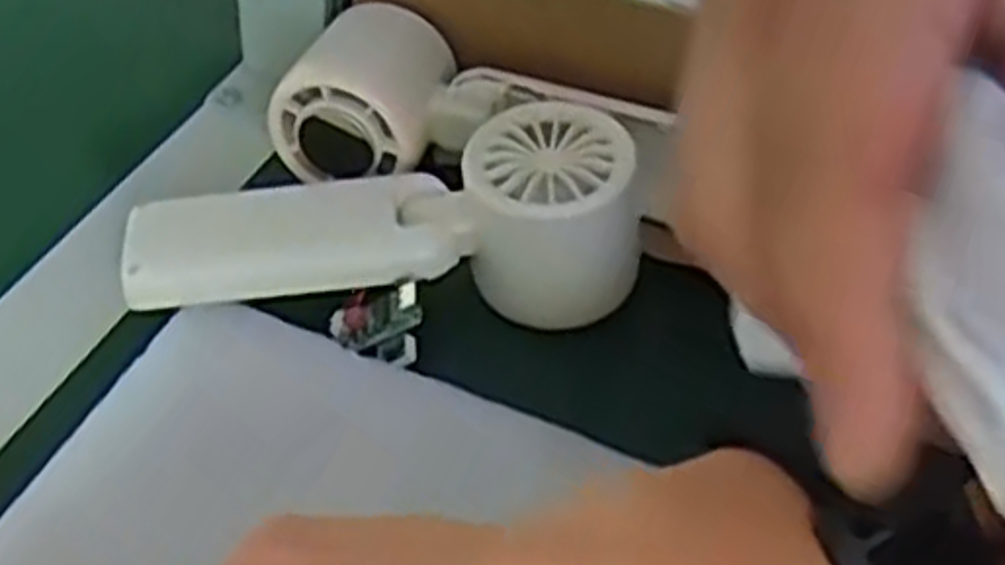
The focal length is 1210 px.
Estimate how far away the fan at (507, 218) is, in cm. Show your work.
Edges: (130, 214), (639, 214)
True span ≈ 16.4 cm
Apparent span = 639 - 130 = 509 px
Depth = focal length * true span / apparent span = 1210 * 16.4 / 509 = 39.0 cm
